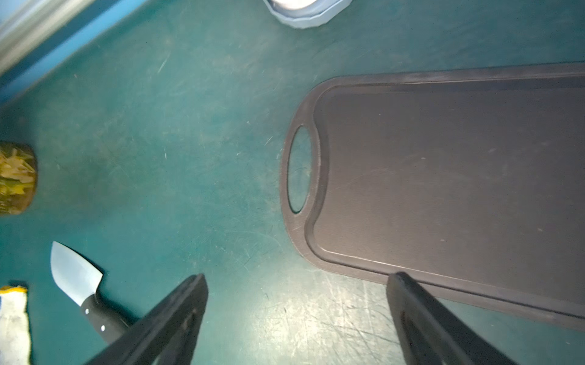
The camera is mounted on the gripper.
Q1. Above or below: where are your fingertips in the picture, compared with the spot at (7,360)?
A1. above

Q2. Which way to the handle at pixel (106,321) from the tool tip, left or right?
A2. left

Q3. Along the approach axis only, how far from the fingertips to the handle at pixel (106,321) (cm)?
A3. 12.3

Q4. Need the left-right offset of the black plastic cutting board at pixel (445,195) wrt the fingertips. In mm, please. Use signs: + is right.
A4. 146

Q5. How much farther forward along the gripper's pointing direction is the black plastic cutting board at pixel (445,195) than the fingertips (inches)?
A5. 4.4

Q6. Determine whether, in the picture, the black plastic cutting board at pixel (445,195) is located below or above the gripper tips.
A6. above

